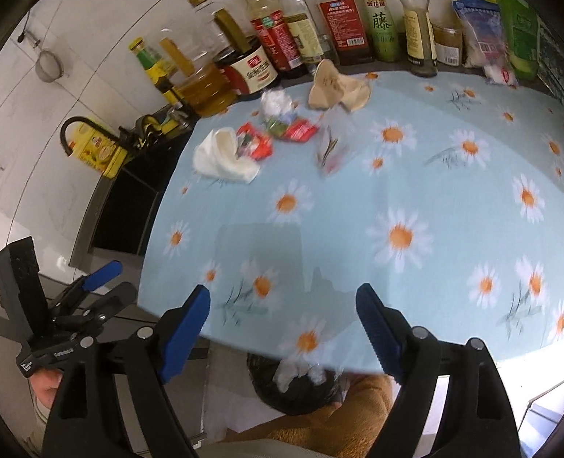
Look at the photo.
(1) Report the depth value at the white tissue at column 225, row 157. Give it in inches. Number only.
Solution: 9.9
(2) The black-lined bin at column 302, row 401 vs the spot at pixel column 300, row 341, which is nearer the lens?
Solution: spot at pixel column 300, row 341
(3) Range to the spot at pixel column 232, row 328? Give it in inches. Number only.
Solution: 8.9
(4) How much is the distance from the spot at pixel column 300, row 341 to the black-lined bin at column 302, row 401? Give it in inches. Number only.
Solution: 17.7
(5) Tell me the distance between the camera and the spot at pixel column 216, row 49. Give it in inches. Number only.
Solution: 12.7
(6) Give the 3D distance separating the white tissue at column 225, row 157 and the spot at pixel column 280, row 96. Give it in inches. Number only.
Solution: 5.0
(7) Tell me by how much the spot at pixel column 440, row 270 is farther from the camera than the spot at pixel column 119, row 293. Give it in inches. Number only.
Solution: 1.0
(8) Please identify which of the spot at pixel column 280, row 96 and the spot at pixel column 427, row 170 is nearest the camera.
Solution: spot at pixel column 427, row 170
